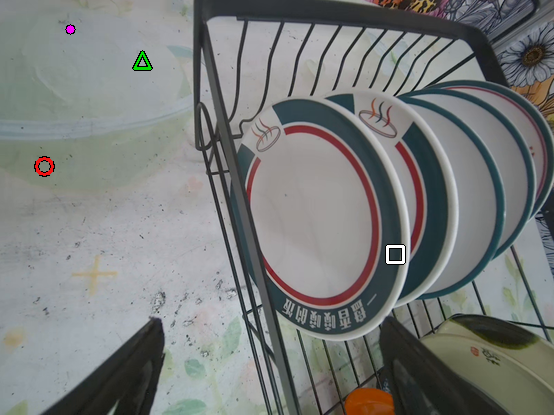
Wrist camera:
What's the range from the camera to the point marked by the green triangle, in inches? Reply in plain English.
Judging by eye, the point marked by the green triangle is 10.2in from the camera.

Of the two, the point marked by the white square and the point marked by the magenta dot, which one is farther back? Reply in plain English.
For the point marked by the white square versus the point marked by the magenta dot, the deeper object is the point marked by the magenta dot.

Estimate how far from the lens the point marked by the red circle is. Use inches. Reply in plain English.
Seen from the camera, the point marked by the red circle lies at a depth of 8.2in.

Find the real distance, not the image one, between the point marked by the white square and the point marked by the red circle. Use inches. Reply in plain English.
The Euclidean distance from the point marked by the white square to the point marked by the red circle measures 11.7in.

